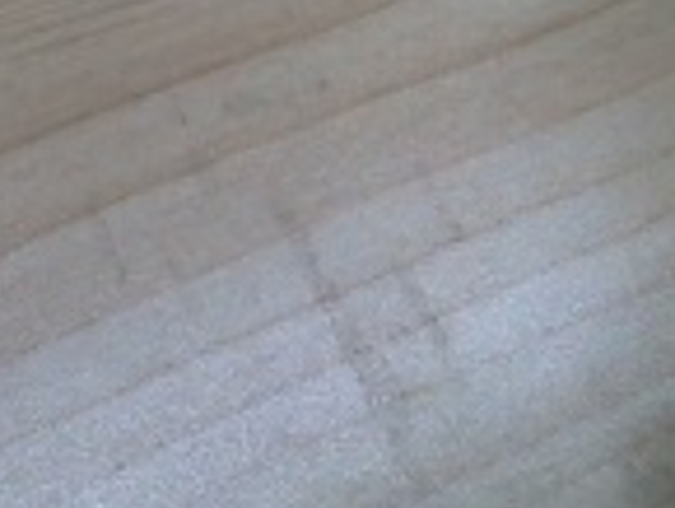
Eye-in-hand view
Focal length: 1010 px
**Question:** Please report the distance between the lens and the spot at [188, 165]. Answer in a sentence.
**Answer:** It's 11 centimetres away.

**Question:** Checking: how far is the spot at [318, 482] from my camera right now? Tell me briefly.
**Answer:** 10 centimetres from the camera.

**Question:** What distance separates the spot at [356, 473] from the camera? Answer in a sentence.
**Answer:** It's about 10 centimetres away.

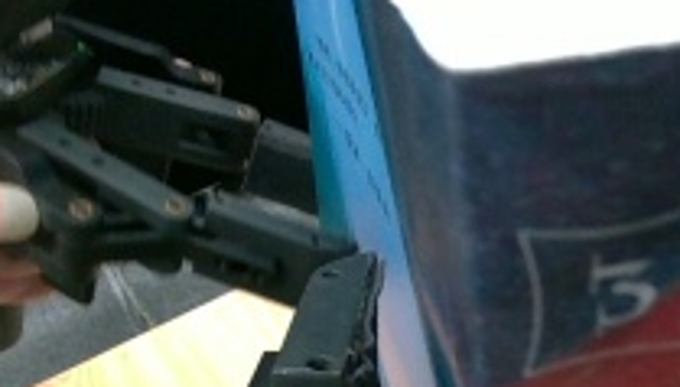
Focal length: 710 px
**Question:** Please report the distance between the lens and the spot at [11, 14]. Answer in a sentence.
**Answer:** It's 19 centimetres away.

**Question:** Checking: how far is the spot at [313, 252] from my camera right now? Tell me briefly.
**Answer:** 18 centimetres from the camera.

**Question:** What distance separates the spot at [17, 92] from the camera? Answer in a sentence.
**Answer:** It's about 19 centimetres away.

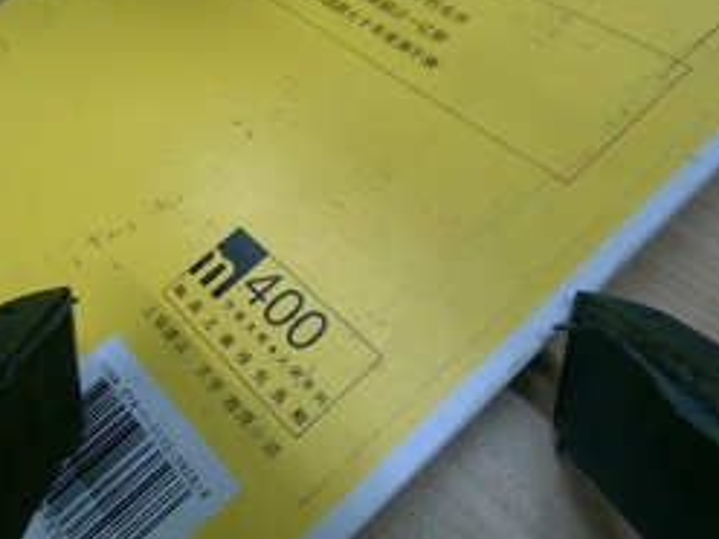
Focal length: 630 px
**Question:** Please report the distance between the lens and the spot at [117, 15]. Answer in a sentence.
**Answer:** It's 17 centimetres away.

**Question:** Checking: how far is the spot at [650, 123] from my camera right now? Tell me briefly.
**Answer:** 14 centimetres from the camera.

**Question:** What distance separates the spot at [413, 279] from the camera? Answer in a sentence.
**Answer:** It's about 11 centimetres away.

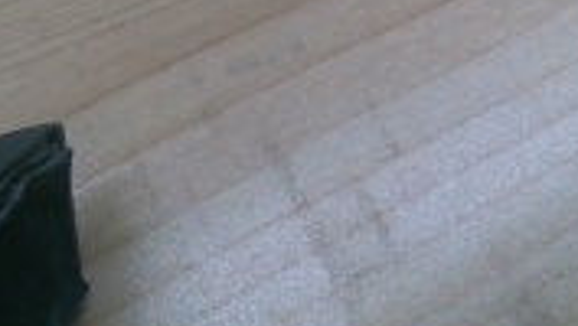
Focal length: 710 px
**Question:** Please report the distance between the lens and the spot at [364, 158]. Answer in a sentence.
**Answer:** It's 11 centimetres away.

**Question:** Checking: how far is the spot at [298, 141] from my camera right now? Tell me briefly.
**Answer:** 11 centimetres from the camera.

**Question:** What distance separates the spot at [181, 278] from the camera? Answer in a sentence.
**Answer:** It's about 10 centimetres away.

